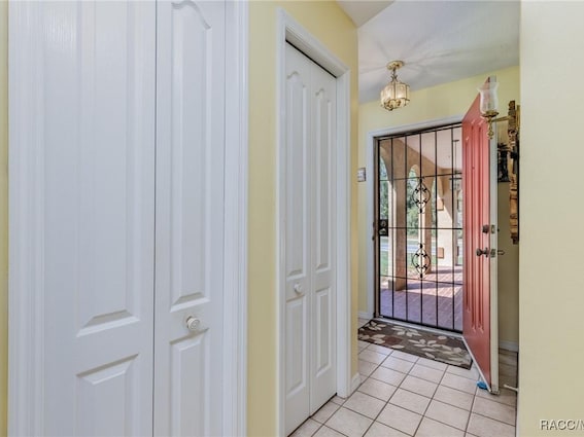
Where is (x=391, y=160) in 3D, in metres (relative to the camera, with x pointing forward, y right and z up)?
(3.44, 1.18, 0.69)

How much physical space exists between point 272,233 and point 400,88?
6.69 feet

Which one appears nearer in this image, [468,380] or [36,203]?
[36,203]

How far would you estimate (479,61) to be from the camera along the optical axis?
260 centimetres

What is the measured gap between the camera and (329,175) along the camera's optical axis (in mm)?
1902

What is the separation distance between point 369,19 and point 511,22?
3.32ft

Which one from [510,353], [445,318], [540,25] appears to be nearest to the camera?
[540,25]

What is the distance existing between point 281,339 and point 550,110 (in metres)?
1.41

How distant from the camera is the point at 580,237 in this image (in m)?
0.93

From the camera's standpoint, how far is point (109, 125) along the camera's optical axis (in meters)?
0.87

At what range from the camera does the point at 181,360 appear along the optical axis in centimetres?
108

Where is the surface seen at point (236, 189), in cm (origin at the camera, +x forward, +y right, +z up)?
(120, -24, 12)

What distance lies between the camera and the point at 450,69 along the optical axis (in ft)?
9.01

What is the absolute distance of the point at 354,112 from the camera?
83.0 inches

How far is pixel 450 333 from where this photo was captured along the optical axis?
3060 mm

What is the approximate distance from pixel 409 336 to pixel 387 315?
0.53m

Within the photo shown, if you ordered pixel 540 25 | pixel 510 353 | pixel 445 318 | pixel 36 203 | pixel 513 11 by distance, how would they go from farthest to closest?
1. pixel 445 318
2. pixel 510 353
3. pixel 513 11
4. pixel 540 25
5. pixel 36 203

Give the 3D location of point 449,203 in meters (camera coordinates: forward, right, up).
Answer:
(3.13, 1.69, 0.17)

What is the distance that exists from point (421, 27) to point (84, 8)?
2.23 m

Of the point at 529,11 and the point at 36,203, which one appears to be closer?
the point at 36,203

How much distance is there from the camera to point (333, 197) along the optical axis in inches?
76.6

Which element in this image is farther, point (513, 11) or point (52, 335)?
point (513, 11)

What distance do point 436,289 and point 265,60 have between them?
302 centimetres
